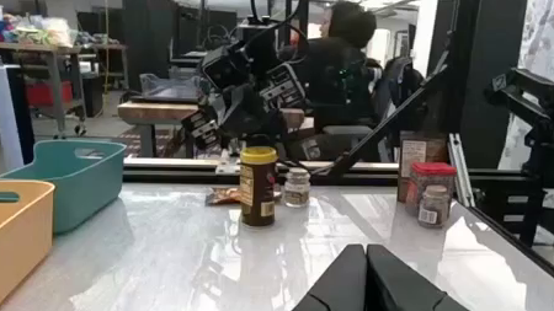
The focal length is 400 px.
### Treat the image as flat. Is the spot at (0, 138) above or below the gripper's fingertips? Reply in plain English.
In the image, the spot at (0, 138) is above the gripper's fingertips.

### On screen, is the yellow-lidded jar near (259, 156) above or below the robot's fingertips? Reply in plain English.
In the camera image, the yellow-lidded jar near (259, 156) is above the robot's fingertips.

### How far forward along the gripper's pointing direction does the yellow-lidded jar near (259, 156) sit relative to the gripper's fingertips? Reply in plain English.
The approach-axis offset between the TCP and the yellow-lidded jar near (259, 156) is 42.4 centimetres.

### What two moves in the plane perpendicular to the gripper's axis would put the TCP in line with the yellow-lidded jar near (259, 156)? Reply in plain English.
The in-plane displacement from the gripper axis to the yellow-lidded jar near (259, 156) amounts to 10.8 centimetres to the left and 7.9 centimetres down.

